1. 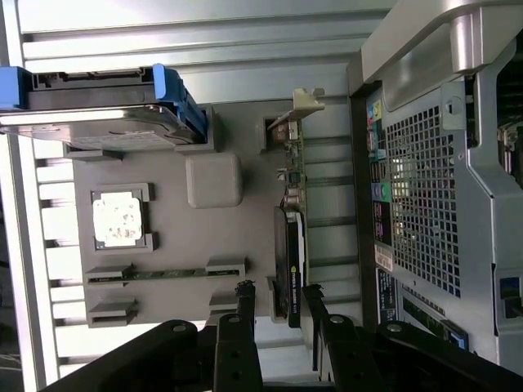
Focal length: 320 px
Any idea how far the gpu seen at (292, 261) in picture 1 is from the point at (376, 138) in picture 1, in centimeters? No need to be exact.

Roughly 13 centimeters

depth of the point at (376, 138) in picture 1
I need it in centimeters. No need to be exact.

Roughly 28 centimeters

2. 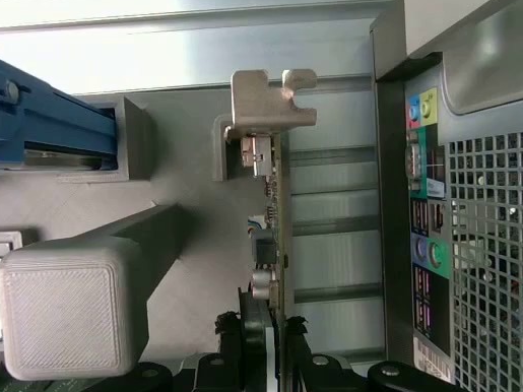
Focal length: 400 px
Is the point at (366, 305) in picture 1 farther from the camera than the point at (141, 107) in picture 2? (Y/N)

Y

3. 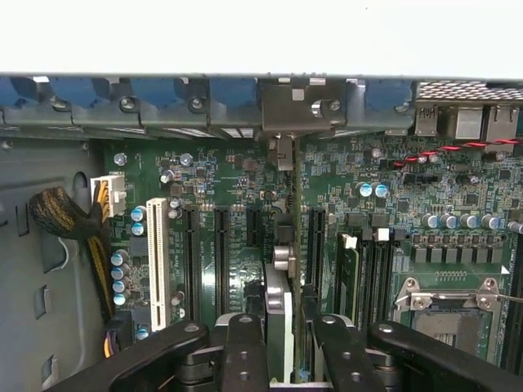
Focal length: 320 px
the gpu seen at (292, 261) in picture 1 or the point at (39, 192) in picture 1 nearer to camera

The gpu seen at (292, 261) in picture 1

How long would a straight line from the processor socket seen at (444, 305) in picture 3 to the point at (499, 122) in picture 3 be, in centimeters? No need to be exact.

Roughly 12 centimeters

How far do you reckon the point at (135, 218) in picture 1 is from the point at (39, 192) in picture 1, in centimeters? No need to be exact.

Roughly 11 centimeters

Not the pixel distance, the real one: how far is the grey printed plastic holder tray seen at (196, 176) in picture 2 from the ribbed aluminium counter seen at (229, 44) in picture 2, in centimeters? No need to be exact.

Roughly 7 centimeters

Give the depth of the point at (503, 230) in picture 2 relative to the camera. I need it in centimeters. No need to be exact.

Roughly 14 centimeters

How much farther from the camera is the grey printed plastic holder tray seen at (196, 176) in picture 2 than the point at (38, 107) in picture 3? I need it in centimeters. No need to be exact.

13 centimeters

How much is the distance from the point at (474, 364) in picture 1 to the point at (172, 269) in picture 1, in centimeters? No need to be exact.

Roughly 27 centimeters

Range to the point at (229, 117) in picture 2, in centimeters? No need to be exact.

Roughly 18 centimeters

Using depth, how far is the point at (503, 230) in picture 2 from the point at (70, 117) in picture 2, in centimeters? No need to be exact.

Roughly 16 centimeters

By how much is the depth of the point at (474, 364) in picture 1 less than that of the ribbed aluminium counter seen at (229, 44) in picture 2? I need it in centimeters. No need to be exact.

14 centimeters

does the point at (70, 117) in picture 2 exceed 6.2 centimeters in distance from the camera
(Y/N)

Y

